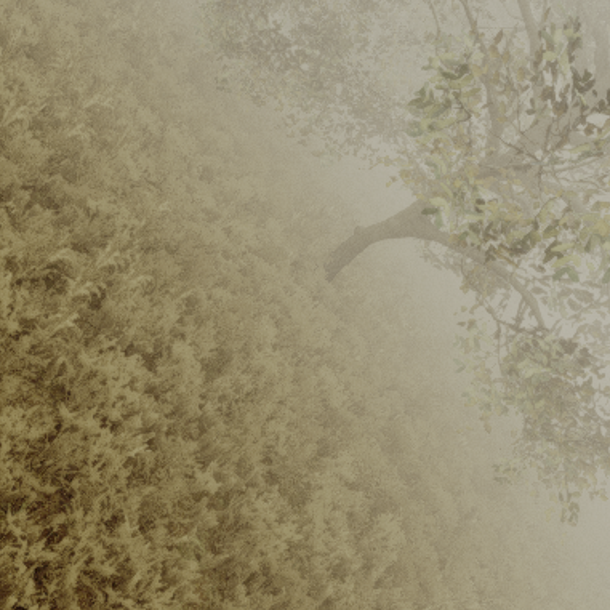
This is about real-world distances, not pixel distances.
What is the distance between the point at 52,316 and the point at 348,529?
4.48 meters

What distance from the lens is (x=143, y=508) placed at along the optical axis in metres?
4.65

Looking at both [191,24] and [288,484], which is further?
[191,24]

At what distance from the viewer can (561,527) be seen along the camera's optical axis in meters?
14.7

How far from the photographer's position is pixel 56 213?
5992 mm

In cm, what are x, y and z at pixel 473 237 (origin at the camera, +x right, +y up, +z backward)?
(173, 71, -535)

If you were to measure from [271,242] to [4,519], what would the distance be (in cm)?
711

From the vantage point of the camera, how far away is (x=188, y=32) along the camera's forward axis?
12970mm

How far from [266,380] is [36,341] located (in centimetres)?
329

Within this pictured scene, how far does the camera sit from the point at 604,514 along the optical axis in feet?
64.8

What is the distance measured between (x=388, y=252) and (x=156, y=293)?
12.3 meters

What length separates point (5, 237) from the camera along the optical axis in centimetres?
453

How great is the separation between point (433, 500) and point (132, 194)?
6789 millimetres

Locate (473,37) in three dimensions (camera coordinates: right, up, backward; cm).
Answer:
(204, 328, -620)

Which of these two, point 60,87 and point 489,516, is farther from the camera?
point 489,516

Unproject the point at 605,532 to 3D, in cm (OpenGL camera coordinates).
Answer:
(1043, -786, -1867)

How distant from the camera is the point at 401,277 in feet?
55.8

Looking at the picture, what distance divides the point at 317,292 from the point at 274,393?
14.5 ft

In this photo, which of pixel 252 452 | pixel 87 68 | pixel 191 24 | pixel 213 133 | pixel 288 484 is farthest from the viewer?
pixel 191 24

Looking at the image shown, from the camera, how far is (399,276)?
54.4ft

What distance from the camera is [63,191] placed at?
6.05 meters

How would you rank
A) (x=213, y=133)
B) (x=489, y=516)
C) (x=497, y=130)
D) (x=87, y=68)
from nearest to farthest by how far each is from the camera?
(x=87, y=68)
(x=497, y=130)
(x=213, y=133)
(x=489, y=516)

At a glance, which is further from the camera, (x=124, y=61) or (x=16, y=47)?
(x=124, y=61)
